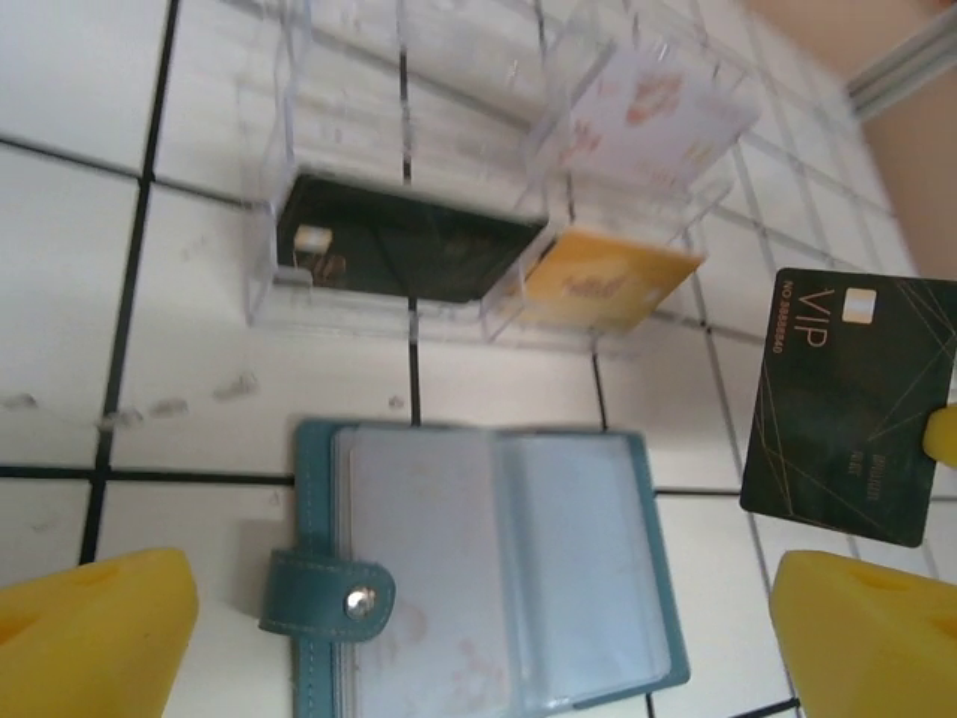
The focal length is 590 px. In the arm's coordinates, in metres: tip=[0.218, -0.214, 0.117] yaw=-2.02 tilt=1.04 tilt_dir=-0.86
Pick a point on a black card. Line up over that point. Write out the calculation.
Black card: pixel (404, 255)
Where the gripper would land: (302, 605)
Gap right in the image: about 0.019 m
Gap up in the image: about 0.117 m
Image right, in the arm's axes = (cos(yaw), sin(yaw)) = (cos(-2.02), sin(-2.02)) = (-0.434, -0.901)
Image up, in the arm's axes = (-sin(yaw), cos(yaw)) = (0.901, -0.434)
Move = gap right * image right + gap up * image up = 0.019 * (-0.434, -0.901) + 0.117 * (0.901, -0.434) = (0.097, -0.068) m
Target = tip + move = (0.218, -0.214) + (0.097, -0.068) = (0.315, -0.282) m
Distance to move = sqrt(0.097^2 + (-0.068)^2) = 0.118 m
Lined up before moving (within 0.02 m)? 0.118 >= 0.02, so no
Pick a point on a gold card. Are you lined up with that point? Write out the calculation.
Gold card: pixel (606, 284)
Where the gripper would land: (302, 605)
Gap right in the image: about 0.115 m
Gap up in the image: about 0.137 m
Image right, in the arm's axes = (cos(yaw), sin(yaw)) = (cos(-2.02), sin(-2.02)) = (-0.434, -0.901)
Image up, in the arm's axes = (-sin(yaw), cos(yaw)) = (0.901, -0.434)
Move = gap right * image right + gap up * image up = 0.115 * (-0.434, -0.901) + 0.137 * (0.901, -0.434) = (0.074, -0.163) m
Target = tip + move = (0.218, -0.214) + (0.074, -0.163) = (0.292, -0.377) m
Distance to move = sqrt(0.074^2 + (-0.163)^2) = 0.179 m
Lined up (within 0.02 m)? 0.179 >= 0.02, so no
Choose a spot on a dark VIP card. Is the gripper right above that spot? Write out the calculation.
Dark VIP card: pixel (853, 404)
Where the gripper would land: (302, 605)
Gap right in the image: about 0.145 m
Gap up in the image: about 0.062 m
Image right, in the arm's axes = (cos(yaw), sin(yaw)) = (cos(-2.02), sin(-2.02)) = (-0.434, -0.901)
Image up, in the arm's axes = (-sin(yaw), cos(yaw)) = (0.901, -0.434)
Move = gap right * image right + gap up * image up = 0.145 * (-0.434, -0.901) + 0.062 * (0.901, -0.434) = (-0.007, -0.158) m
Target = tip + move = (0.218, -0.214) + (-0.007, -0.158) = (0.211, -0.372) m
Distance to move = sqrt((-0.007)^2 + (-0.158)^2) = 0.158 m
Lined up (within 0.02 m)? 0.158 >= 0.02, so no
